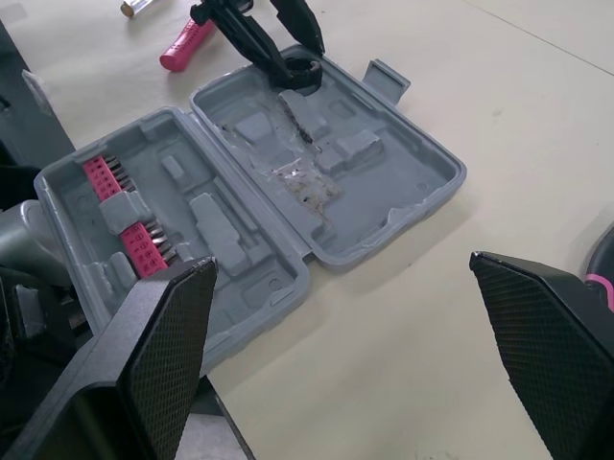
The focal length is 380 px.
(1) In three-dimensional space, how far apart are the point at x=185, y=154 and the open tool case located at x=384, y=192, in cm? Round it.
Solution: 15 centimetres
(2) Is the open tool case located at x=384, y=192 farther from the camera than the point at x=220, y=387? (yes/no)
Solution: yes
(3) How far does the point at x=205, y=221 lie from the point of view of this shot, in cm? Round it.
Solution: 25 centimetres
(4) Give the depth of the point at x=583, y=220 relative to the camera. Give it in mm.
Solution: 250 millimetres
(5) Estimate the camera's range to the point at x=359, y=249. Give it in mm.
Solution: 222 millimetres
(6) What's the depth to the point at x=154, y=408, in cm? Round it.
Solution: 6 centimetres
